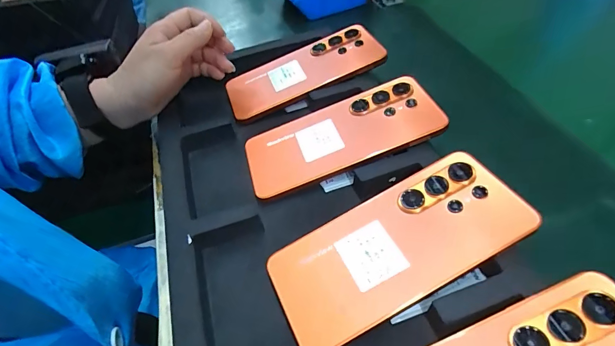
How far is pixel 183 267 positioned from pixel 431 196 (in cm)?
17.9

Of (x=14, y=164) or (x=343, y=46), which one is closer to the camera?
(x=14, y=164)

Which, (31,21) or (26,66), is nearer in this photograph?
(26,66)

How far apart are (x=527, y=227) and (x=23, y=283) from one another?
28.0 cm

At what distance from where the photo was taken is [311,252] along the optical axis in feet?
0.819

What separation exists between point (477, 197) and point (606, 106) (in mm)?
1268

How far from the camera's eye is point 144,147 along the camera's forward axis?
509 mm

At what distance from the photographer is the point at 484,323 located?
0.641 feet

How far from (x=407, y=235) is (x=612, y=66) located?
3.946 feet

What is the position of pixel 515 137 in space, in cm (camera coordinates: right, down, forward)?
(25.5, -4.3, 44.1)

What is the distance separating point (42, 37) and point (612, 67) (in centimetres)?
139.1

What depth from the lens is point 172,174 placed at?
0.300m

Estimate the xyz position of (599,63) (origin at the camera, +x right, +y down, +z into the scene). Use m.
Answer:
(0.844, -0.317, 1.047)

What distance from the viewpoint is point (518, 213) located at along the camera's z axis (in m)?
0.225

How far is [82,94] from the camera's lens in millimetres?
324

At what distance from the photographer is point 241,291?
25.1 centimetres

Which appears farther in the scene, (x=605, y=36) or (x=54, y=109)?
(x=605, y=36)

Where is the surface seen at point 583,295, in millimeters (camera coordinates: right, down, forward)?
(147, 65, 191)

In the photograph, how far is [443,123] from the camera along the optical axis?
11.54 inches

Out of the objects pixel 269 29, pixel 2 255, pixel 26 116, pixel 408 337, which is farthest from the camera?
pixel 269 29

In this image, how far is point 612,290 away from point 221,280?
0.233 metres

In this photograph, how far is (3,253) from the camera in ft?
0.556

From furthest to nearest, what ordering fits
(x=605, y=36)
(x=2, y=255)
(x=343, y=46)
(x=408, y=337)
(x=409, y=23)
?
1. (x=605, y=36)
2. (x=409, y=23)
3. (x=343, y=46)
4. (x=408, y=337)
5. (x=2, y=255)
